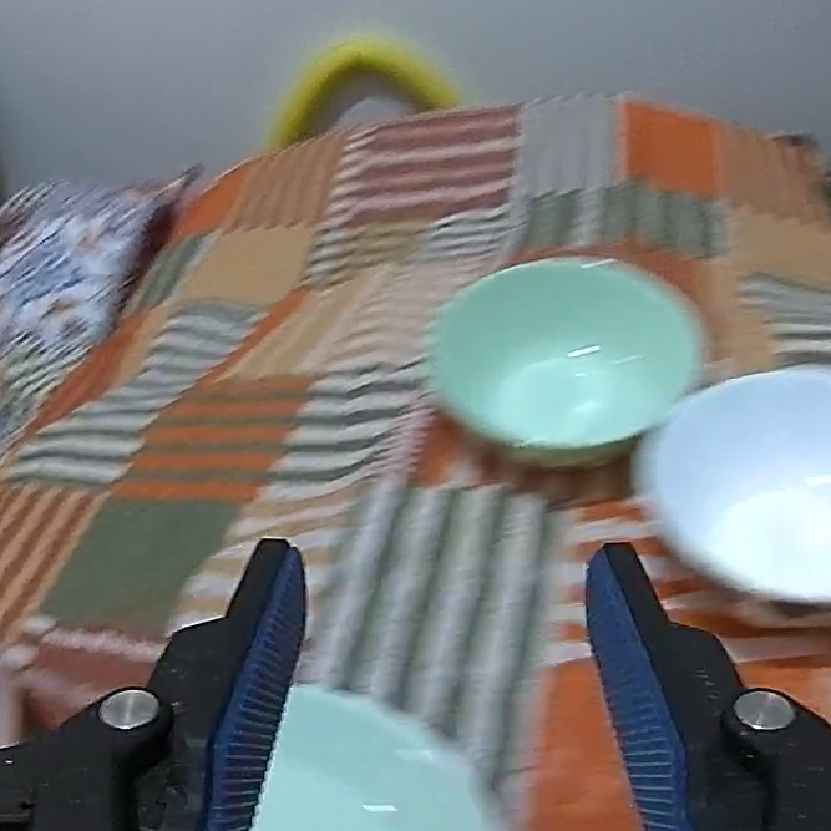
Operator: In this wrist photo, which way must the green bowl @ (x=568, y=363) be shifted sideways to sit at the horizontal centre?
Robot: left
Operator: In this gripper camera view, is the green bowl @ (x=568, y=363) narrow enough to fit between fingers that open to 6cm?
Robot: no
